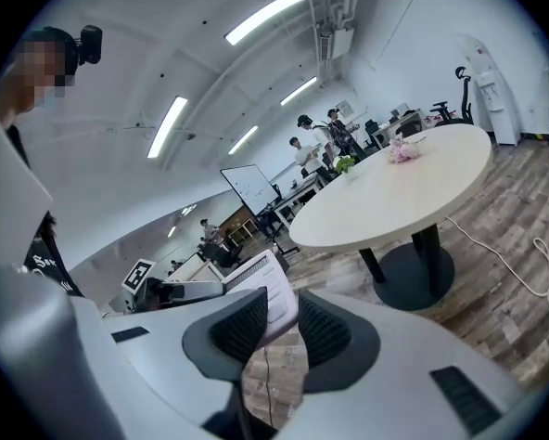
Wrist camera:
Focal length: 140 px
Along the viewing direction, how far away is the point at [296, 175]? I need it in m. About 4.91 meters from the camera.
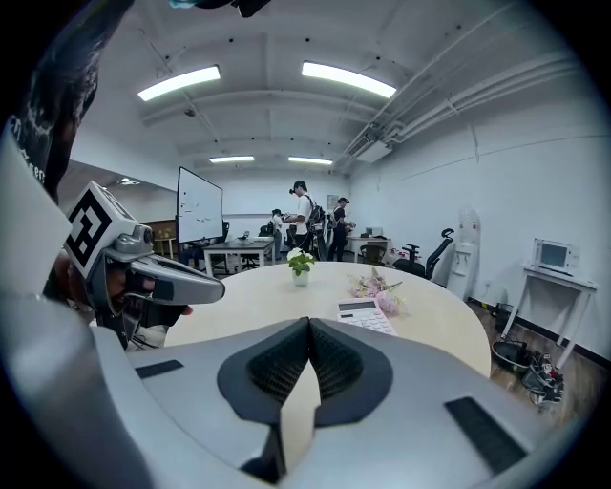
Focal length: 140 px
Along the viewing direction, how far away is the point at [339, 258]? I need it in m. About 3.69 meters from the camera.
